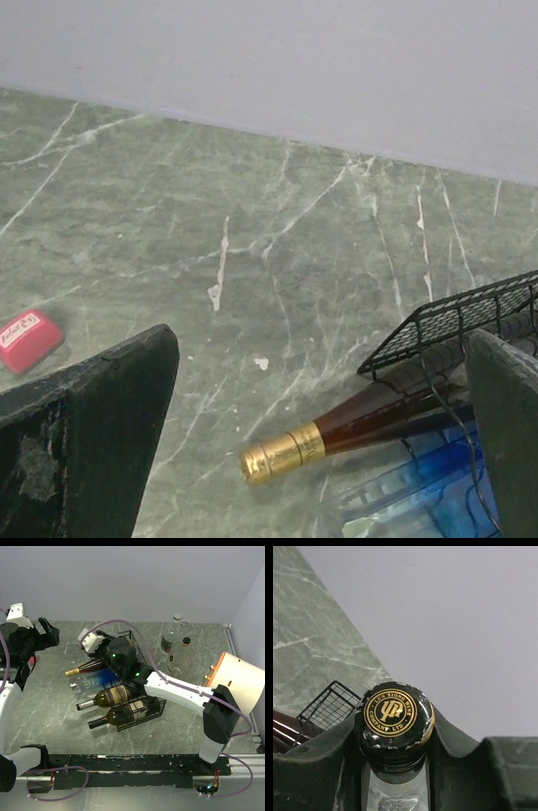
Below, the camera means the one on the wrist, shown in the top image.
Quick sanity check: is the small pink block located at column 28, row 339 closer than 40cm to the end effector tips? Yes
